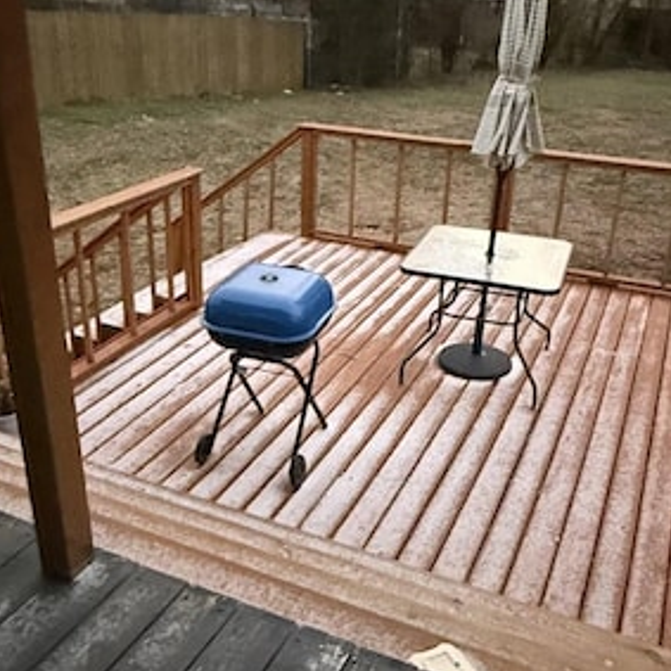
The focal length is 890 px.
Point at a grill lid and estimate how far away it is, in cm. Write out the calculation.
Pixel: (269, 307)
Opposite edges: (202, 314), (333, 297)
Span in the image = √((333 − 202)² + (314 − 297)²) = 132 px
Real span ≈ 49.5 cm
Distance from the camera = focal length × real span ÷ span in the image = 890 × 49.5 ÷ 132 = 333.8 cm
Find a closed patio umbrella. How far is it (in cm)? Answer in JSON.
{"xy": [520, 43], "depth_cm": 403.2}
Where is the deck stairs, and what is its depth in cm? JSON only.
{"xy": [418, 622], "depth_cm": 246.8}
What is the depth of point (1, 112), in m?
1.894
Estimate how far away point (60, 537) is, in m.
2.287
